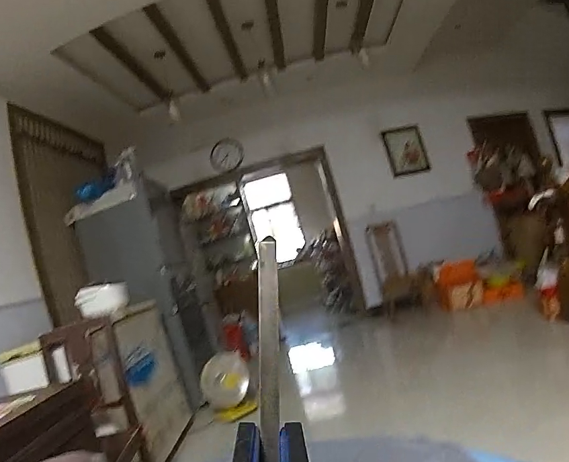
**How far are the surface at (129, 414) and the surface at (479, 14) from each other, in feet? Roughly is fine. Reply in plain English.**
~14 ft

**Determine the distance from the surface at (448, 154) to the surface at (397, 13). In feet, please. Roughly is fine. Reply in plain English.**
It comes to 6 ft.

**Now find how far the surface at (561, 280) is from the surface at (495, 113). In feet, please. Roughly is fine. Reply in plain English.**
Roughly 8 ft.

